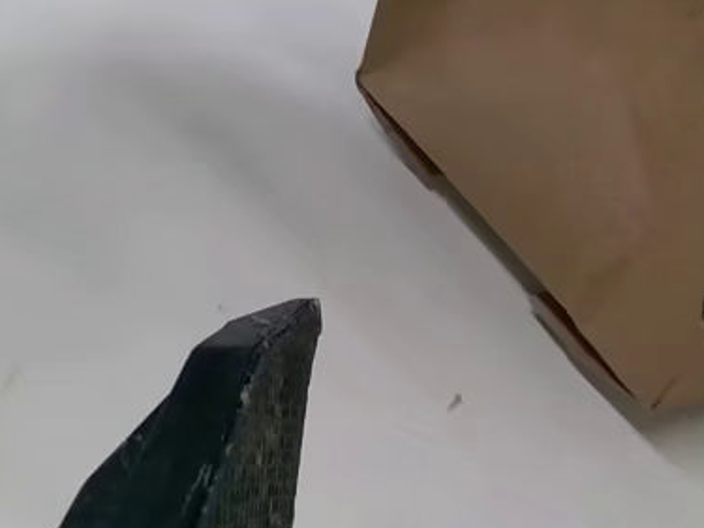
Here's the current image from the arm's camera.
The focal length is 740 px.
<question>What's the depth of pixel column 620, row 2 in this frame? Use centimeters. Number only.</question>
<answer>23.1</answer>
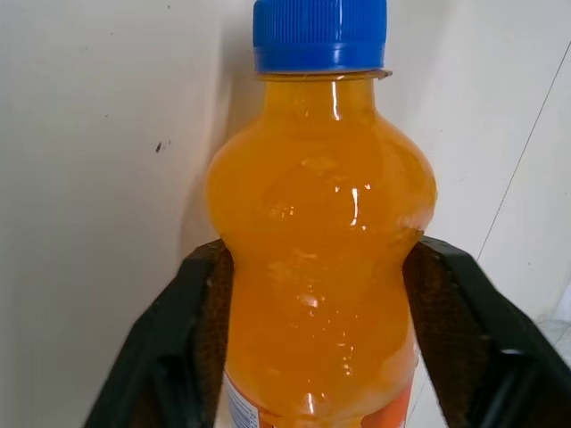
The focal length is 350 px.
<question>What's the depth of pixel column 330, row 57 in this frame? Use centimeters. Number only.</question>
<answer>7.2</answer>
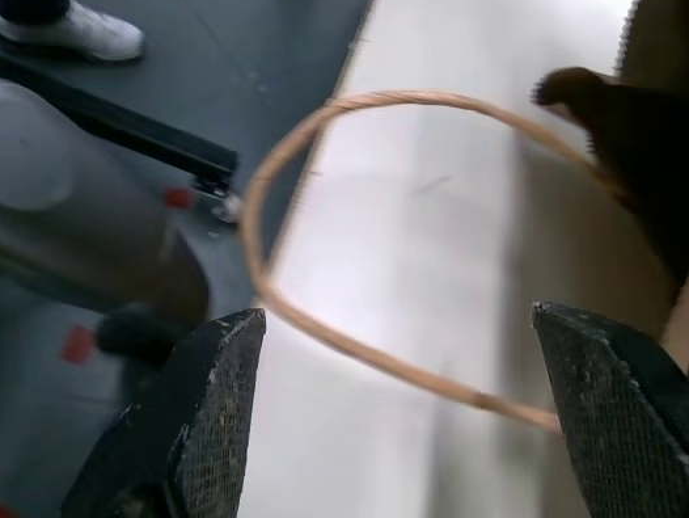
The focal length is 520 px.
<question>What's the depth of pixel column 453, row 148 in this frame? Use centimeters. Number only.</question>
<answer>19.8</answer>
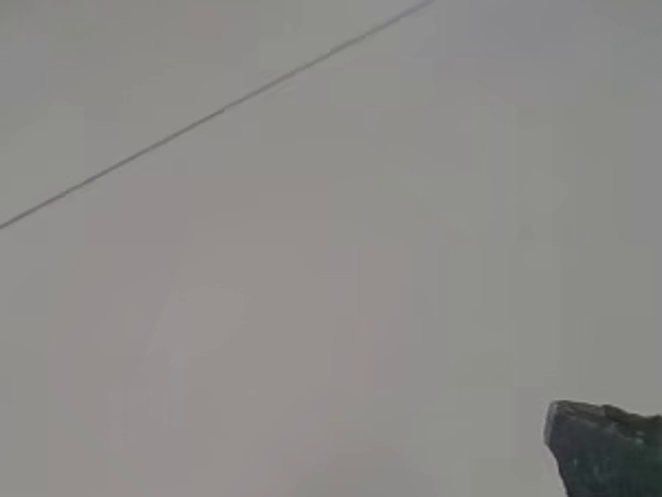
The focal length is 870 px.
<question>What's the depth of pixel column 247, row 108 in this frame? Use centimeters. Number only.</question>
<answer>31.6</answer>
